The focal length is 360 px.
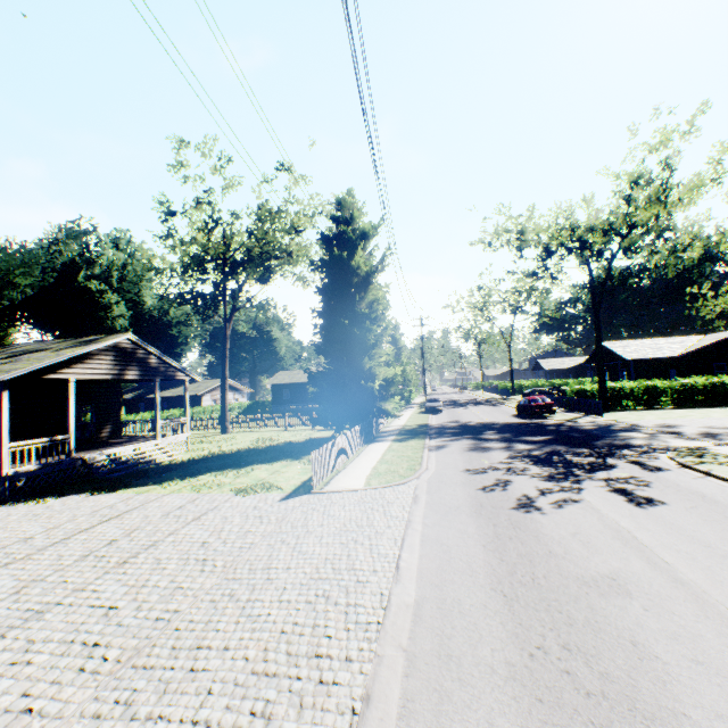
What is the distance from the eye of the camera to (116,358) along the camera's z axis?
711 inches

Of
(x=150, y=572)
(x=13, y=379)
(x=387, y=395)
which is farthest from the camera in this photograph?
(x=387, y=395)

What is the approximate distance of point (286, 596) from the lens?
5949 mm

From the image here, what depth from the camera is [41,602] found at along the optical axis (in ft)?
20.8

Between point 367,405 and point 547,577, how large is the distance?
56.2ft

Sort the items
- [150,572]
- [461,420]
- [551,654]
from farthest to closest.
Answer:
[461,420] → [150,572] → [551,654]

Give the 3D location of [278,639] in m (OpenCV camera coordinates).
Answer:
(-1.16, 3.72, 4.91)

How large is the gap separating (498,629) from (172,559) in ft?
21.5

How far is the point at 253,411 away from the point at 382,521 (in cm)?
5443

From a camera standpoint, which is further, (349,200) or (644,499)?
(349,200)

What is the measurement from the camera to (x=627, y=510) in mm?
8898

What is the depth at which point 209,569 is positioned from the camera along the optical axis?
7.17 metres

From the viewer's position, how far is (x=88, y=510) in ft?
37.9

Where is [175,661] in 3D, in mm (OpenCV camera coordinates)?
(-2426, 3834, 4691)

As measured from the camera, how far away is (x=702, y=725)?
3.46 m

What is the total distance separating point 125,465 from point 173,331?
34.8 meters

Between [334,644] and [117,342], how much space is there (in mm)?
18529

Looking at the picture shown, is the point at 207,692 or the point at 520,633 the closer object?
the point at 207,692

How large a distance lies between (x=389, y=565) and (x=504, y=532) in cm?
287

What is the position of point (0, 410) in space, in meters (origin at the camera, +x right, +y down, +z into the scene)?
(-13.17, 1.67, 13.20)

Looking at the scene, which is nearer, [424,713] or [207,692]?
[424,713]

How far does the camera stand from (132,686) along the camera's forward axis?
4.34 m

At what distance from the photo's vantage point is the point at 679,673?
4059 mm
